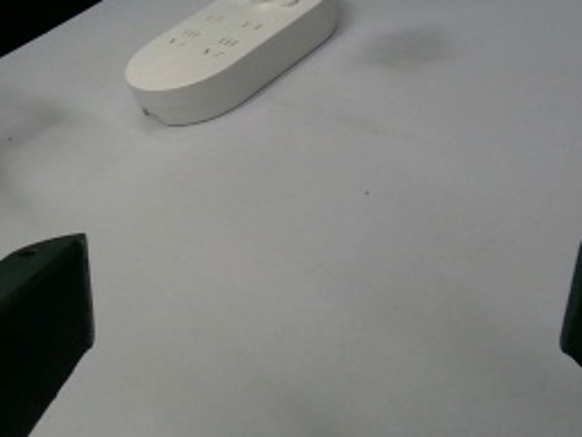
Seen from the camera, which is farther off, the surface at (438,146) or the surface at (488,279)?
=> surface at (438,146)
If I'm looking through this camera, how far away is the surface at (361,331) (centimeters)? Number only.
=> 19.6
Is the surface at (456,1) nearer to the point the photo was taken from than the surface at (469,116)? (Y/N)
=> N
